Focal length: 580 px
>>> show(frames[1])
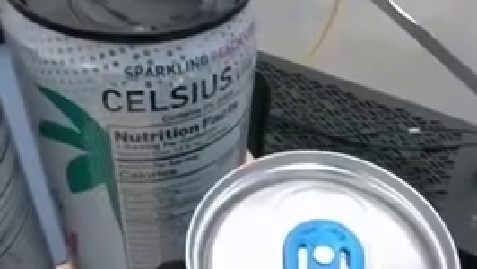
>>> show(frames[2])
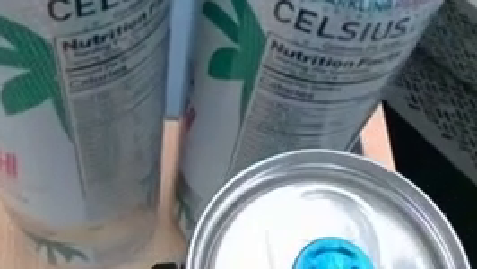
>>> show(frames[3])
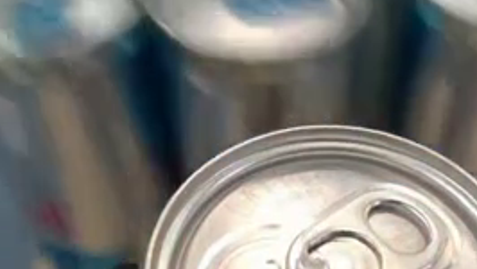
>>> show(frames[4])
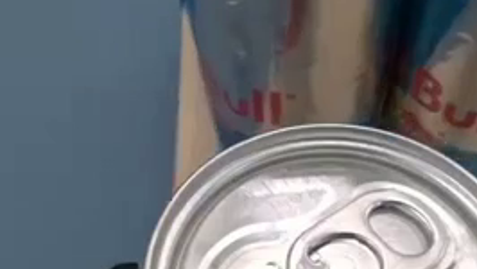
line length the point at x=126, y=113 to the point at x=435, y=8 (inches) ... 8.7
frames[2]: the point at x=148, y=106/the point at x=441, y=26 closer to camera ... point at x=148, y=106
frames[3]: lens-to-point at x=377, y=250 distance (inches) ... 3.3
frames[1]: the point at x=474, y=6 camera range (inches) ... 85.5
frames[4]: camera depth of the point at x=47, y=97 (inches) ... 13.2
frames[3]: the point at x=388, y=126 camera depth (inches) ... 6.7
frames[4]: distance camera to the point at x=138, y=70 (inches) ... 13.3
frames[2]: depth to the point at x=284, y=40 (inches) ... 4.7
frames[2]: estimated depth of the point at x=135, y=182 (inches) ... 6.8
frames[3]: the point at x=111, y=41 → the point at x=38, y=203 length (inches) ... 2.1
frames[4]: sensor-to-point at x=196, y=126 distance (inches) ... 9.9
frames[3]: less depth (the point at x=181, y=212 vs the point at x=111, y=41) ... point at x=181, y=212
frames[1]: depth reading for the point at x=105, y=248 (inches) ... 6.0
